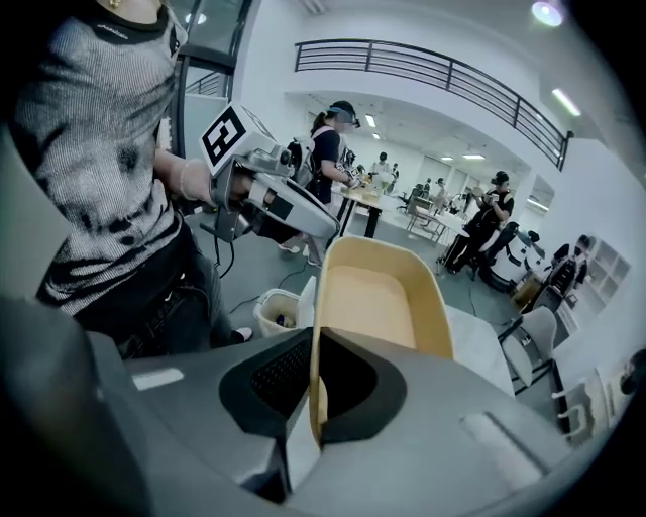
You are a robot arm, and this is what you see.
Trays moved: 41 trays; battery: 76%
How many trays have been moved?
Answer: 41 trays have been moved.
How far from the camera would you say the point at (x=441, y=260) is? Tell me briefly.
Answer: I'd estimate 2.09 meters.
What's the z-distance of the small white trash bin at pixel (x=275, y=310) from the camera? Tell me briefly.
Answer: Close to 0.84 meters.
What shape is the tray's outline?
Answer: A rectangle with rounded corners.
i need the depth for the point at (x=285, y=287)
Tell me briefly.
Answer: Estimated at 1.31 meters.
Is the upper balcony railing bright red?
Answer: No, it's dark.
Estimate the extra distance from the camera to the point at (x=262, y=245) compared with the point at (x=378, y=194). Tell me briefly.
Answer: By about 0.40 meters.
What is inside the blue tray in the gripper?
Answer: The tray is pale yellow, not blue, and looks empty.
